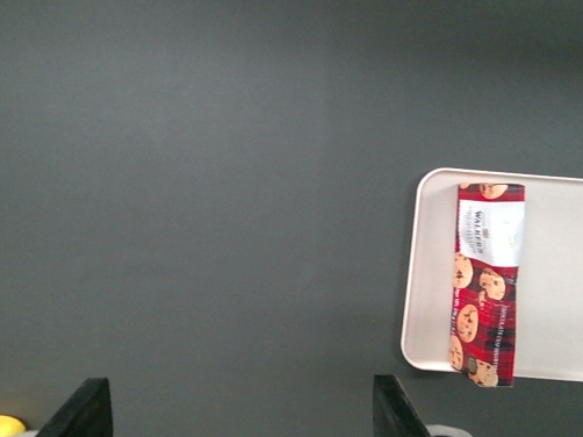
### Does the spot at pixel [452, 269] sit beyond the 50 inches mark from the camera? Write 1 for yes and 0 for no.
0

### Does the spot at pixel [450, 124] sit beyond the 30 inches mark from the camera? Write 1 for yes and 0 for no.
0

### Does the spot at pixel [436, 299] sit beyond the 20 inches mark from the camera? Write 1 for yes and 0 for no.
1

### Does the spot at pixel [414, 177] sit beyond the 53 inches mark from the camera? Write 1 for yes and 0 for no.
0

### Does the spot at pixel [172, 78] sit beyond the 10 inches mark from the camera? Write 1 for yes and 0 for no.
1

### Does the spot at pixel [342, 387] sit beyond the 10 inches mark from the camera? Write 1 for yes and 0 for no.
1

